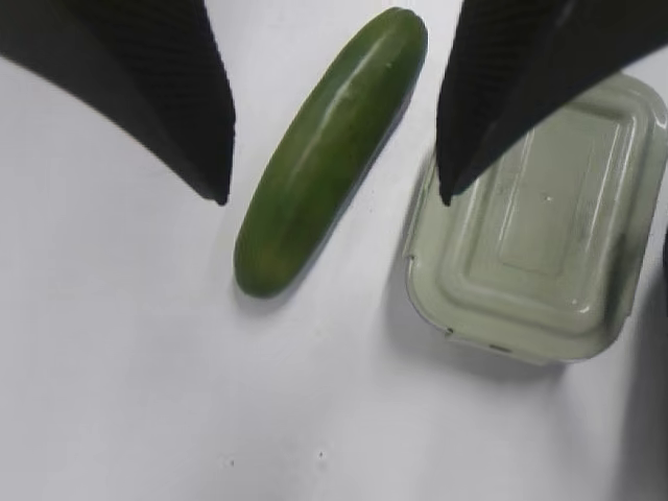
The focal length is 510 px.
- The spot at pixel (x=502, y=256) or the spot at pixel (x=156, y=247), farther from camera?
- the spot at pixel (x=156, y=247)
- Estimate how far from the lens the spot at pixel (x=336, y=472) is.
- 287mm
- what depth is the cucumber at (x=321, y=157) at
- 263mm
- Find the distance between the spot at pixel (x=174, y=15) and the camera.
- 85mm
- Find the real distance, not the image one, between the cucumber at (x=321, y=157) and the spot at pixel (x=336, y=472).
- 173mm
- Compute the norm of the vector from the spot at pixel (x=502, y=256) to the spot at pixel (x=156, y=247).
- 188mm
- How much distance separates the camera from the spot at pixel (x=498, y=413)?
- 291mm
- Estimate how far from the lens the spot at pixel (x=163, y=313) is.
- 291mm
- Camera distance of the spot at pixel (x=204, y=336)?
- 291mm
